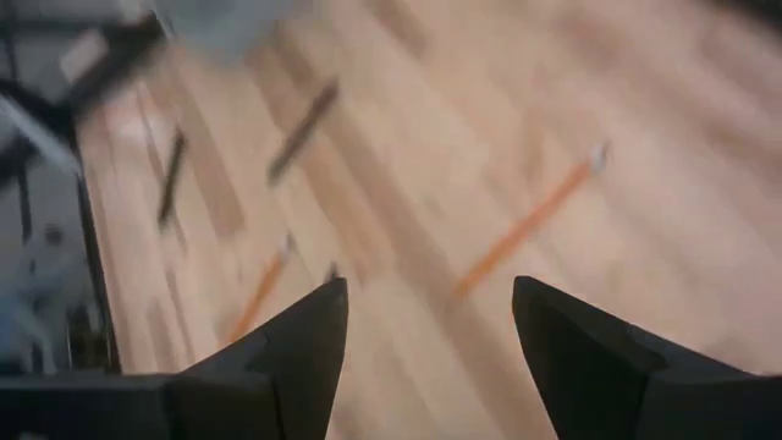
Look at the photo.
**Question:** how far do the fingers have to go forward to get to the thin orange wooden pencil at pixel [590, 166]
A: 240 mm
B: 472 mm
C: 122 mm
**Answer:** A

**Question:** Tell me whether the thin orange wooden pencil at pixel [590, 166] is left or right of the end effector.
A: left
B: right
**Answer:** B

